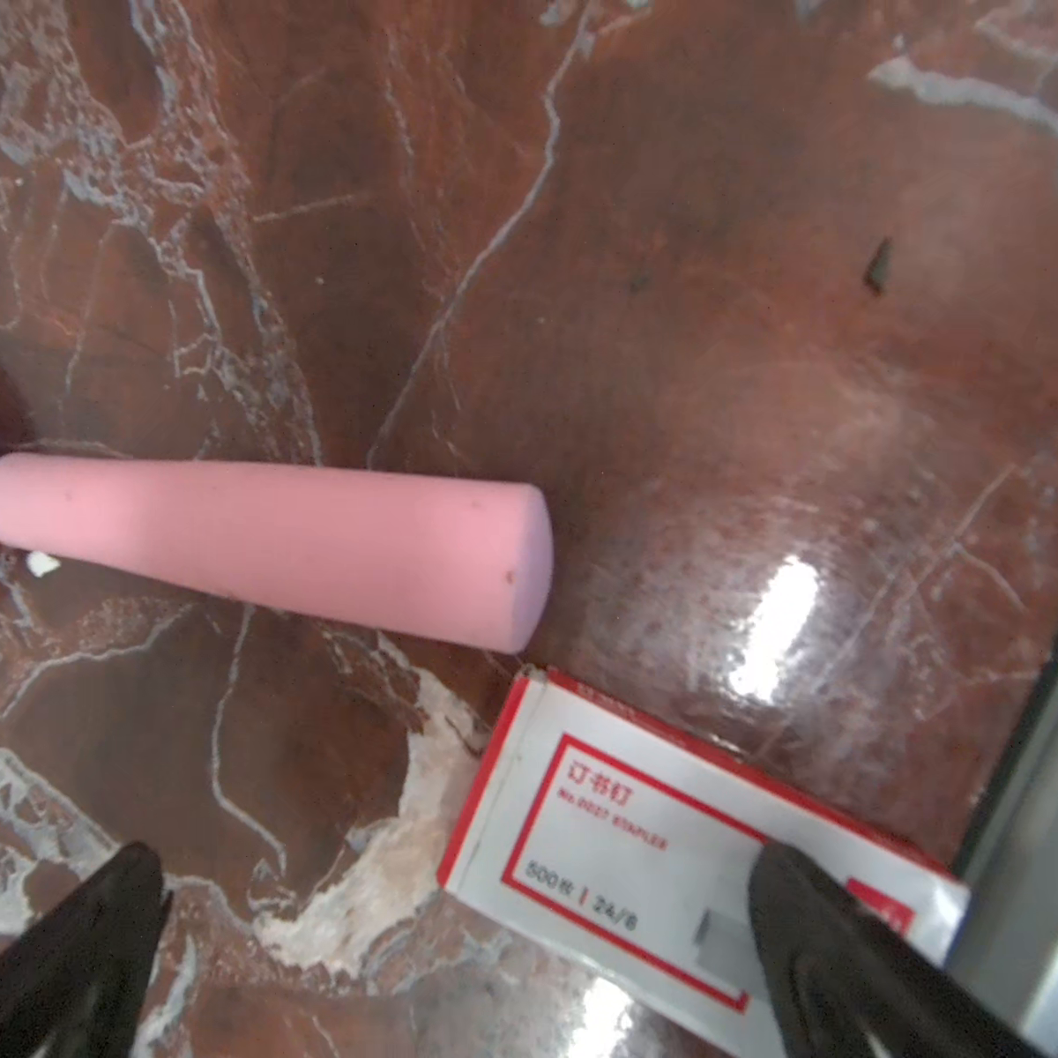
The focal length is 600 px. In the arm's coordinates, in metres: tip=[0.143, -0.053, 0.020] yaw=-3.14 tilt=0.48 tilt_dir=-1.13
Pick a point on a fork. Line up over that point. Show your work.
Fork: pixel (267, 540)
Going straight down, the gripper lands at: (453, 842)
Gap right in the picture ~ -0.028 m
Gap up in the picture ~ 0.050 m
Picture right, in the arm's axes = (cos(yaw), sin(yaw)) = (cos(-3.14), sin(-3.14)) = (-1.000, -0.002)
Picture up, in the arm's axes = (-sin(yaw), cos(yaw)) = (0.002, -1.000)
Move = gap right * picture right + gap up * picture up = -0.028 * (-1.000, -0.002) + 0.050 * (0.002, -1.000) = (0.028, -0.050) m
Goal = tip + move = (0.143, -0.053) + (0.028, -0.050) = (0.171, -0.103) m
Length of the move = sqrt(0.028**2 + (-0.050)**2) = 0.057 m
Lined up before the move (within 0.02 m)? 0.057 >= 0.02, so no
